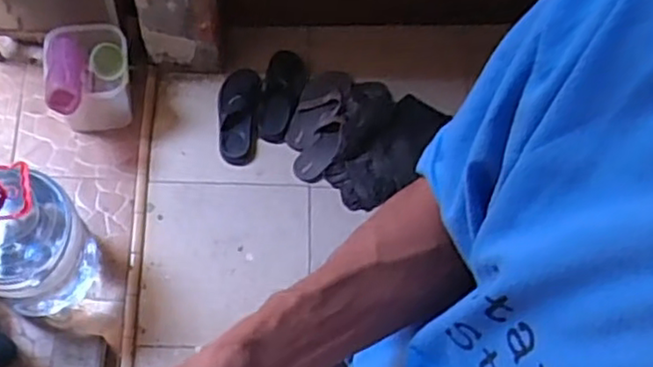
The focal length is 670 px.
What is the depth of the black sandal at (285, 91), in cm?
164.4
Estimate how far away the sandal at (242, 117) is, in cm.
161.3
